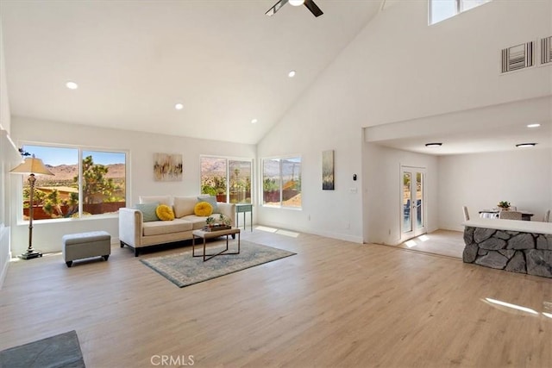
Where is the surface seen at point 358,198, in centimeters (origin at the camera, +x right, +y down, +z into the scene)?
(175, 31, 595)

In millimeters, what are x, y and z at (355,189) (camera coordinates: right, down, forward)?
(1711, 111, 5992)

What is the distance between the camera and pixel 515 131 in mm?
4602

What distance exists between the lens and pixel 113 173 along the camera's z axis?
6160mm

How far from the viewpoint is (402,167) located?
23.4ft

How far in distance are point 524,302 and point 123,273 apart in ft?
16.5

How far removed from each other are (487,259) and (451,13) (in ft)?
13.3

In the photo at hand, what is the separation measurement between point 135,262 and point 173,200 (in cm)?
197

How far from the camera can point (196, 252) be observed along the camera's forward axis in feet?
17.2

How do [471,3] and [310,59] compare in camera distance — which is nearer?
[471,3]

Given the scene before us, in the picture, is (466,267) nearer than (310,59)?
Yes

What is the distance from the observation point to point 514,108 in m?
4.09

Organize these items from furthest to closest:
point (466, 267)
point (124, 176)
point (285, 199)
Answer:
point (285, 199) → point (124, 176) → point (466, 267)

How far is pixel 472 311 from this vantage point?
2.82 m

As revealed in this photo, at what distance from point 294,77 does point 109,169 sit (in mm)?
4570

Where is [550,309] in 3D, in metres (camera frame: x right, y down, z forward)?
(2.81, 1.29, 2.86)

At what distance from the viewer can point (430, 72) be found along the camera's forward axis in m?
4.83

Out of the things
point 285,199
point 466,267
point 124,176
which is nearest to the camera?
point 466,267

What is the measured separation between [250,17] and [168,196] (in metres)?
4.03

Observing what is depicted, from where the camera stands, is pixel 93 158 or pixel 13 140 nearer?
pixel 13 140

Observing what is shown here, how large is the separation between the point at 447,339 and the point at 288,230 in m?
5.27

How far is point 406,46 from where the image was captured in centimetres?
512

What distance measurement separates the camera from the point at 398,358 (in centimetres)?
209
